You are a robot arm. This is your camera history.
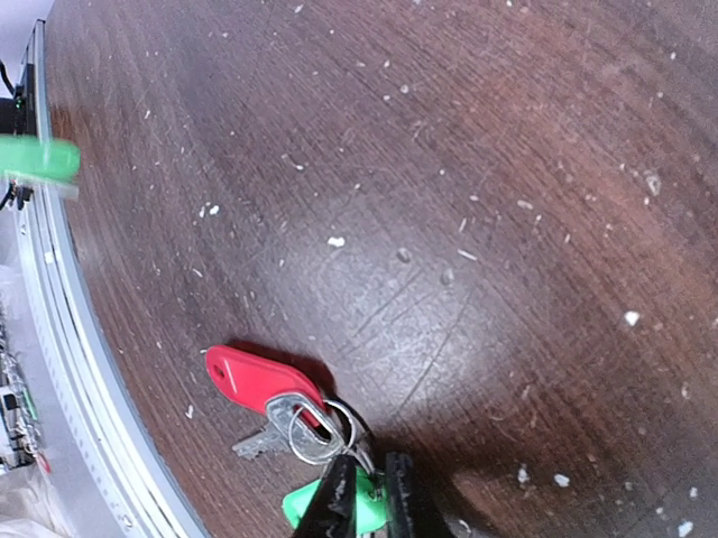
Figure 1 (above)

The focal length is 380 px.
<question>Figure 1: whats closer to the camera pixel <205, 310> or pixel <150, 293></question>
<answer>pixel <205, 310></answer>
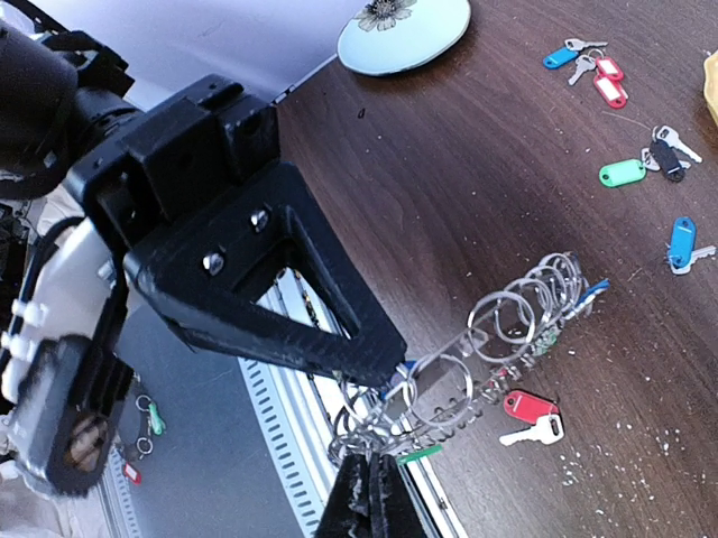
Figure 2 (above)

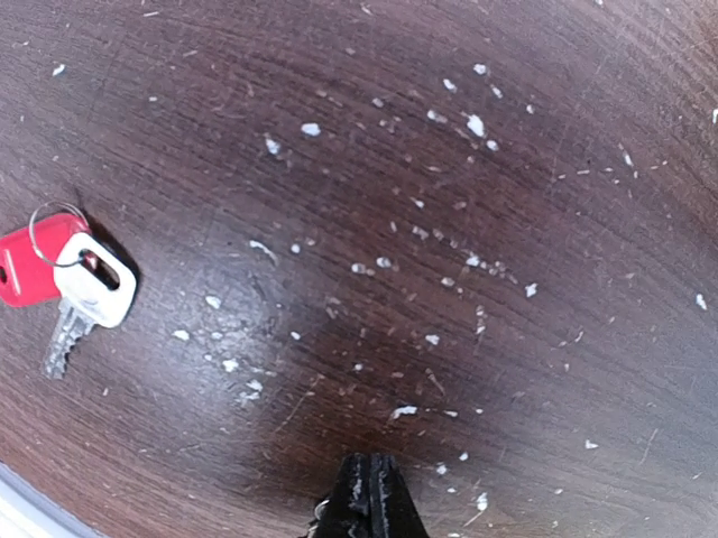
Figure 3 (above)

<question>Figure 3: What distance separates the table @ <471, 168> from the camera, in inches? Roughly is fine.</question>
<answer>3</answer>
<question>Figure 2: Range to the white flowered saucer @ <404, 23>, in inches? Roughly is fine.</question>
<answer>19</answer>
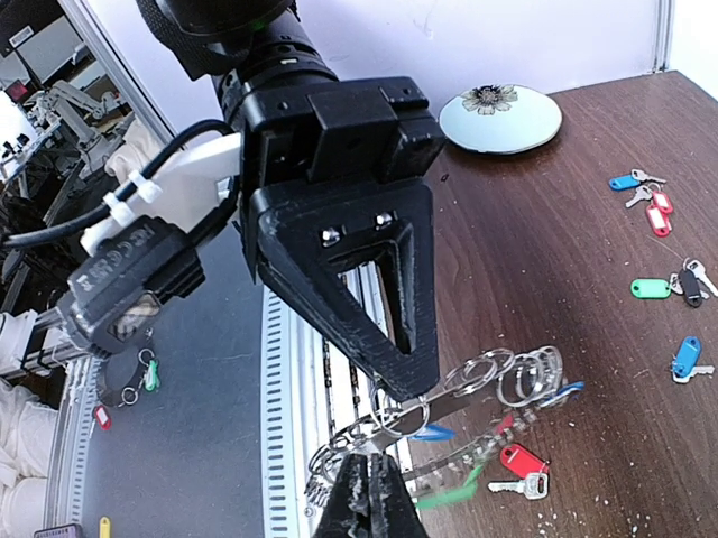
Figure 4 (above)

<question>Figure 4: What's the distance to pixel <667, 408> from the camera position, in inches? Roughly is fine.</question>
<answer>10</answer>
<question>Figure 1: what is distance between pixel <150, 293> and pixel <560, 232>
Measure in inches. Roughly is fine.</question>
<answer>6</answer>
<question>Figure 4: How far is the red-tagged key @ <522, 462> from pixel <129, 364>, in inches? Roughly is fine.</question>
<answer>22</answer>
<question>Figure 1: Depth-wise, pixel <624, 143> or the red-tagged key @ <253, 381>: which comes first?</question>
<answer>pixel <624, 143></answer>
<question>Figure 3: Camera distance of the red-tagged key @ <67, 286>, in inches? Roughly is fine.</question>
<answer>3</answer>
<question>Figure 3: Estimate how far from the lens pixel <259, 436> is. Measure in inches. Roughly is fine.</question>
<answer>4</answer>
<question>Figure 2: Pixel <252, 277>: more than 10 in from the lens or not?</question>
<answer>no</answer>
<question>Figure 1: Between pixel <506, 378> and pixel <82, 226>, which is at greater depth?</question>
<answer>pixel <82, 226></answer>
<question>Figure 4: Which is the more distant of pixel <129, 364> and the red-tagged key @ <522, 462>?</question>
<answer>pixel <129, 364></answer>
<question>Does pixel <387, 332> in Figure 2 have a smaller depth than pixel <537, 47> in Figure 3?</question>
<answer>no</answer>
